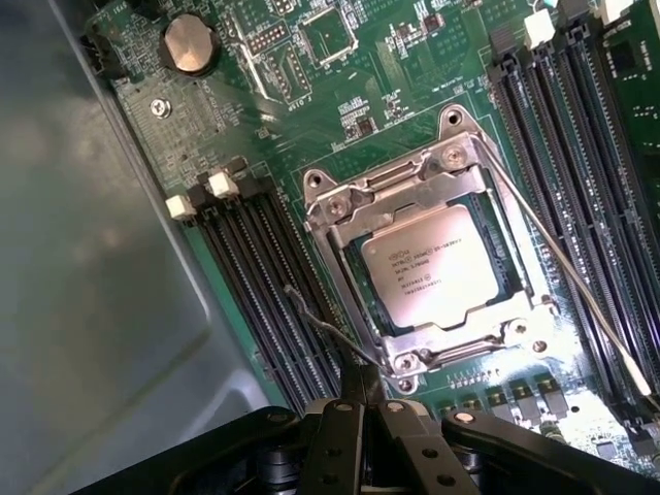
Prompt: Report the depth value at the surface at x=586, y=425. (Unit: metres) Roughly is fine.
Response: 0.16

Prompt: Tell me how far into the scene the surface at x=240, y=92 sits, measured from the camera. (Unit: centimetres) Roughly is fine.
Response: 16

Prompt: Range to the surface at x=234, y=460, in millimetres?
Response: 88

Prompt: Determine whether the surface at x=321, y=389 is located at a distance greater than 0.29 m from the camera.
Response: no

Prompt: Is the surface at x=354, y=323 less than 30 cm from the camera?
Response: yes

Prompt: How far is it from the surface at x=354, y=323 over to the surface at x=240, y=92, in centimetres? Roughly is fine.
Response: 10

